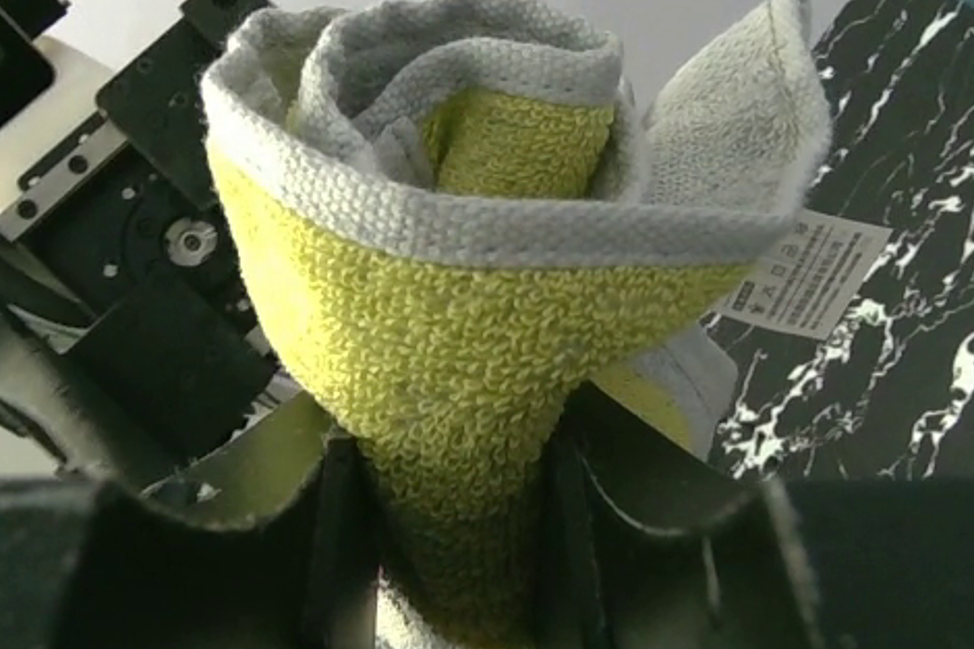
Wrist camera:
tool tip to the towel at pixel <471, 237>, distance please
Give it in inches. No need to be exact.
Around 3 inches, I'd say.
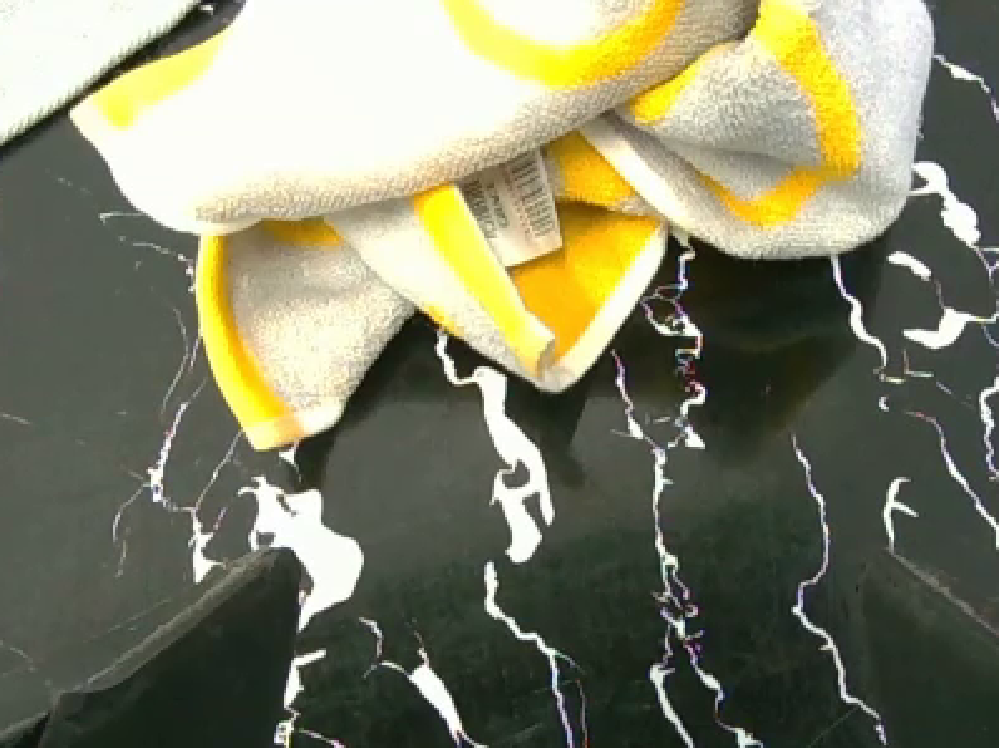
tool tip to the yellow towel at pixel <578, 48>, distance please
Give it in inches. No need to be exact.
Around 4 inches, I'd say.
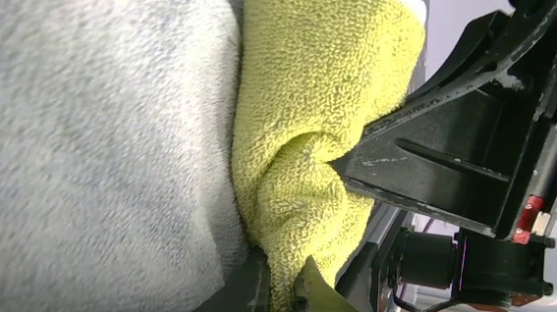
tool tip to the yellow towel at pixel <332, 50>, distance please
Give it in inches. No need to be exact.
Around 3 inches, I'd say.
